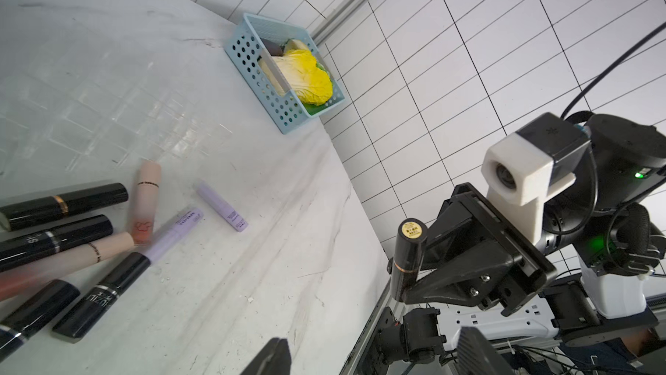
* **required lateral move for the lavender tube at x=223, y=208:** Left
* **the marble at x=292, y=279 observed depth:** 423 mm
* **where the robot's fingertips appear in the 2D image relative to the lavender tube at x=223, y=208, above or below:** Below
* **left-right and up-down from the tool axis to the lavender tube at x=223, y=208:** Left 194 mm, down 76 mm
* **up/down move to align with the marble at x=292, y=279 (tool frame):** Down 209 mm
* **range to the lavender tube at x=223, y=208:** 352 mm
